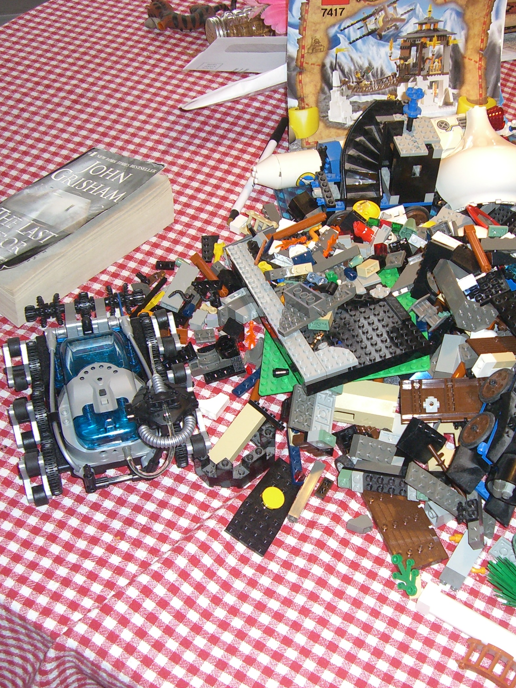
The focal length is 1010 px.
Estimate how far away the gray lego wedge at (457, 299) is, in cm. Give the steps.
Edge pixels: (433, 270), (487, 328)
True size ≈ 6.1 cm
Apparent size = sqrt((487 - 433)^2 + (328 - 270)^2) = 79 px
Distance from the camera = focal length * true size / apparent size = 1010 * 6.1 / 79 = 78.0 cm
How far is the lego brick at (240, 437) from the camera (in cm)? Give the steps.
Edge pixels: (257, 410), (215, 463)
True size ≈ 4.8 cm
Apparent size = sqrt((257 - 215)^2 + (463 - 410)^2) = 68 px
Distance from the camera = focal length * true size / apparent size = 1010 * 4.8 / 68 = 71.3 cm
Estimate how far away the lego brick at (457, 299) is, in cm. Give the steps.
Edge pixels: (433, 270), (486, 328)
True size ≈ 6.1 cm
Apparent size = sqrt((486 - 433)^2 + (328 - 270)^2) = 79 px
Distance from the camera = focal length * true size / apparent size = 1010 * 6.1 / 79 = 78.0 cm
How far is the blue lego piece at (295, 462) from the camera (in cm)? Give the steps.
Edge pixels: (292, 445), (300, 484)
True size ≈ 2.9 cm
Apparent size = sqrt((300 - 292)^2 + (484 - 445)^2) = 40 px
Distance from the camera = focal length * true size / apparent size = 1010 * 2.9 / 40 = 73.2 cm
